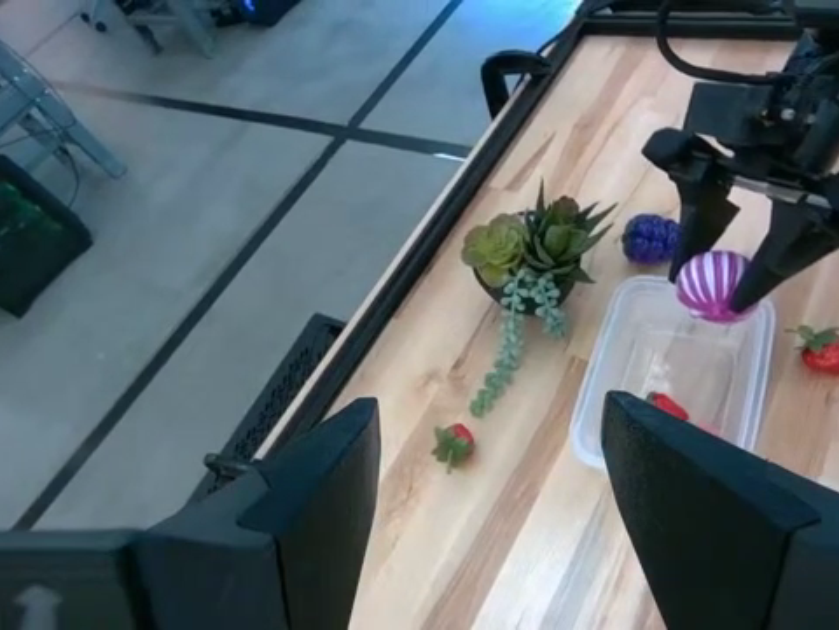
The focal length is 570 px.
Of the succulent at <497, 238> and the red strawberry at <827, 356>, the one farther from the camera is the succulent.
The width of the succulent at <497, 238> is 2.3in.
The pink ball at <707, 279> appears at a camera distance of 15.1in.
